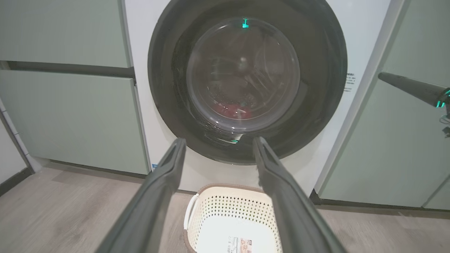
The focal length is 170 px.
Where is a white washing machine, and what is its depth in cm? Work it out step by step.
Position in the image: (252, 64)
Edges: (138, 96), (353, 96)
Size in pixels = 353 − 138 = 215 px
Actual size ≈ 60.2 cm
Distance = focal length × actual size / size in pixels = 170 × 60.2 / 215 = 47.6 cm
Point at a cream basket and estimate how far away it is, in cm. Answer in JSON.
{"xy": [230, 216], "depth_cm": 62.0}
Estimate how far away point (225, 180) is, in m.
0.643
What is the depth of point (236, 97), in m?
0.513
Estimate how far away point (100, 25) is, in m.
0.431
